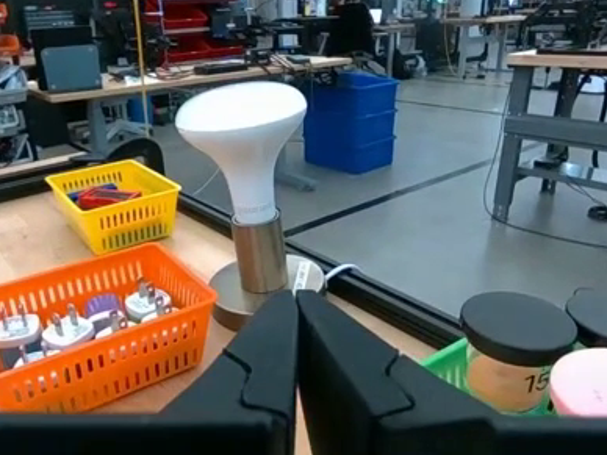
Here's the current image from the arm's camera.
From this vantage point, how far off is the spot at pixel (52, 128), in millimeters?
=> 3088 mm
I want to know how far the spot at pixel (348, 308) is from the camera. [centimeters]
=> 43.0 cm
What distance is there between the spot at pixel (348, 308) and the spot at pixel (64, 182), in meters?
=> 0.373 m
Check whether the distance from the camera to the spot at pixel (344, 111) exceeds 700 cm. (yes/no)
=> no
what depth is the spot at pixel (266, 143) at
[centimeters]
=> 34.4 cm
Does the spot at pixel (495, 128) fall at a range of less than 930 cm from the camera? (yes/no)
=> yes
